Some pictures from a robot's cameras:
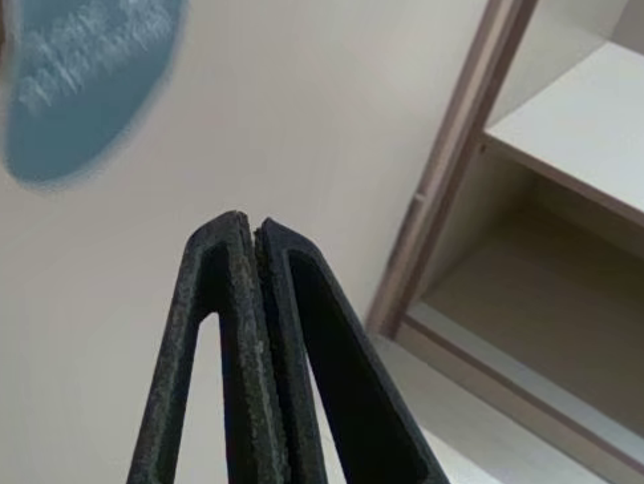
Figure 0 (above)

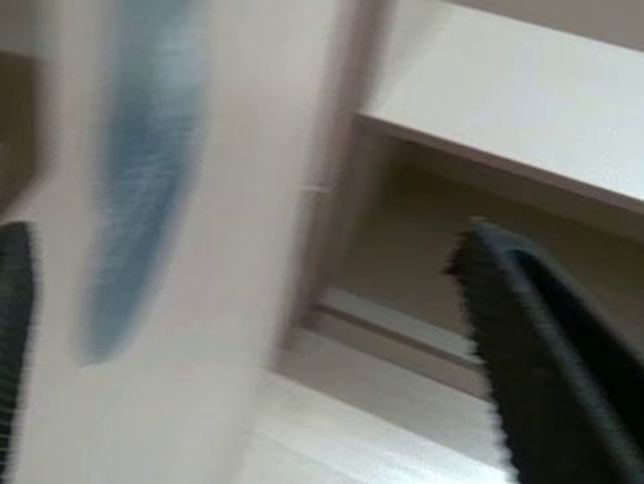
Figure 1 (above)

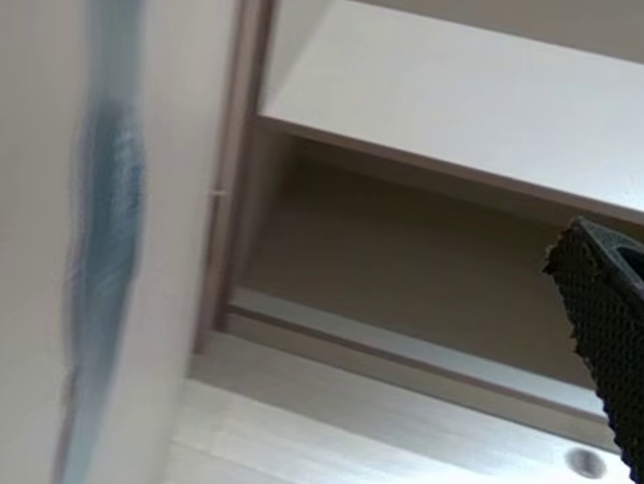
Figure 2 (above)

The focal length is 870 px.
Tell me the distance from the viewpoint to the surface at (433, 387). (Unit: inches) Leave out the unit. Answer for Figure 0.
52
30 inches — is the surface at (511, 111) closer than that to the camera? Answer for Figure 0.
no
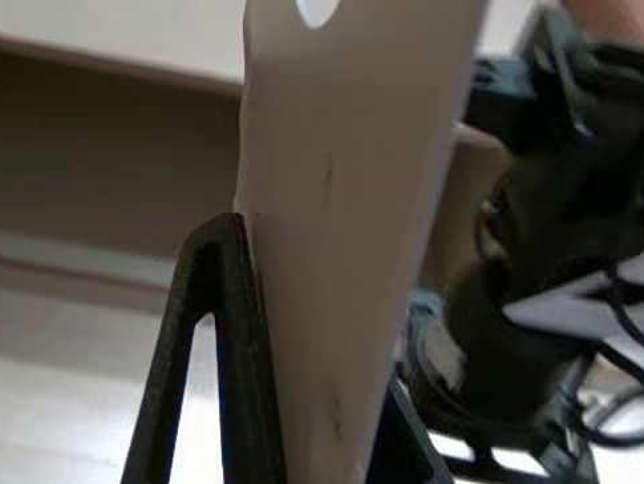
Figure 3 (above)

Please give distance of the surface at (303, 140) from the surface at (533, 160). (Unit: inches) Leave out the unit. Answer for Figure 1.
13
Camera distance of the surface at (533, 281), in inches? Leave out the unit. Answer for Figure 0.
58
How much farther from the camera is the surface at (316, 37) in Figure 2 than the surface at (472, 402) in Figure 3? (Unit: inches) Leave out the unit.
33
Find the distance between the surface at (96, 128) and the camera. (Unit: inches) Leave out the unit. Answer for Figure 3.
53
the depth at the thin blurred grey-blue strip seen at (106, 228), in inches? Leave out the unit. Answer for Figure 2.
24
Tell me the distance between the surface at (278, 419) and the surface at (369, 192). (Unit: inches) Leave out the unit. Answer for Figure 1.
14
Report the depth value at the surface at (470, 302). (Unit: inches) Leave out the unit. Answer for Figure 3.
19
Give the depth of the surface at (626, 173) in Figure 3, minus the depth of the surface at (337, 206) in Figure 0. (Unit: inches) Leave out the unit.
-18
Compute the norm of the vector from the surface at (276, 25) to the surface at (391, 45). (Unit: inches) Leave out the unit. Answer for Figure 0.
9
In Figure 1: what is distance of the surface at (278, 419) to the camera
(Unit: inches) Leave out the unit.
48
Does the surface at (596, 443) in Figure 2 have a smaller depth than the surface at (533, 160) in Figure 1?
no
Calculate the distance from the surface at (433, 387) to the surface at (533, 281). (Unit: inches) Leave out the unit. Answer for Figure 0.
11
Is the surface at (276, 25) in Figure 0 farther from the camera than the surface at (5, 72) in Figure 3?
no
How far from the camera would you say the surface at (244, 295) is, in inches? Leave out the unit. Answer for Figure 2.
52
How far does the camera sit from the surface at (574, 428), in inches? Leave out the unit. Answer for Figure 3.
22
